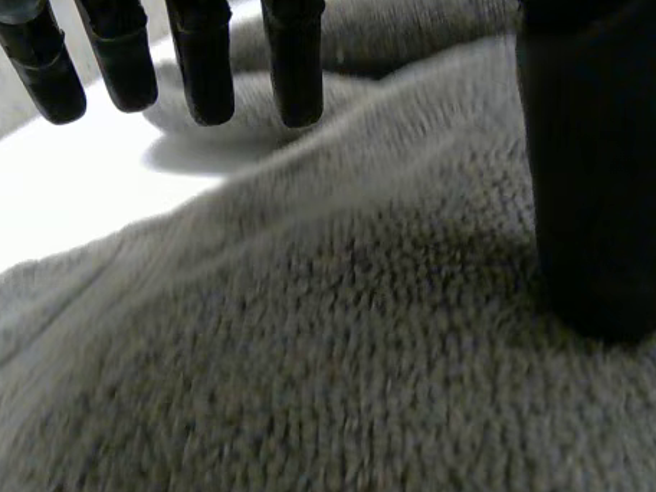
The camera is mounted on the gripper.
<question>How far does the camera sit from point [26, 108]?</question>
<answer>The estimated depth of point [26, 108] from the camera is 0.600 meters.</answer>
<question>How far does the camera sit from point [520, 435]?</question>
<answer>The estimated depth of point [520, 435] from the camera is 0.086 meters.</answer>
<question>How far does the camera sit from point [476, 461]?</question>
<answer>The estimated depth of point [476, 461] from the camera is 0.085 meters.</answer>
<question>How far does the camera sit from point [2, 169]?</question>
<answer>The estimated depth of point [2, 169] from the camera is 0.462 meters.</answer>
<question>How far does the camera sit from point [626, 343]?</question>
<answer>The estimated depth of point [626, 343] from the camera is 0.094 meters.</answer>
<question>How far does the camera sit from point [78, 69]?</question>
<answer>The estimated depth of point [78, 69] from the camera is 0.662 meters.</answer>
